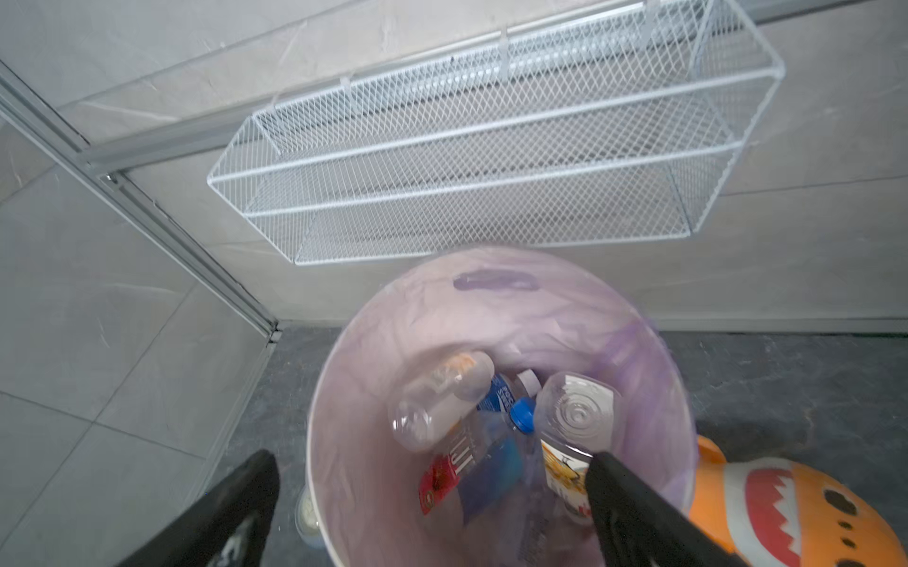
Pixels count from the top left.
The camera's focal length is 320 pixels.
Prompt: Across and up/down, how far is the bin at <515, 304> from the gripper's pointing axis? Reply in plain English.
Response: Aligning the claw with the bin at <515, 304> in the tool frame takes 3.6 in right and 3.4 in down.

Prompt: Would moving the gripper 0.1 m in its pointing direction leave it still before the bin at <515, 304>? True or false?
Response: true

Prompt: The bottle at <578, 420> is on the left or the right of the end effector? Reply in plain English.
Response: In this image, the bottle at <578, 420> sits on the gripper's right.

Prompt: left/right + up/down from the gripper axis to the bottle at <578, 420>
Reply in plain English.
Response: The alignment correction needed for the bottle at <578, 420> in gripper coordinates is 4.7 in right and 4.8 in down.

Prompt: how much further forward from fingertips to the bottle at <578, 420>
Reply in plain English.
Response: For the fingertips to be even with the bottle at <578, 420>, the arm must advance 4.7 in.

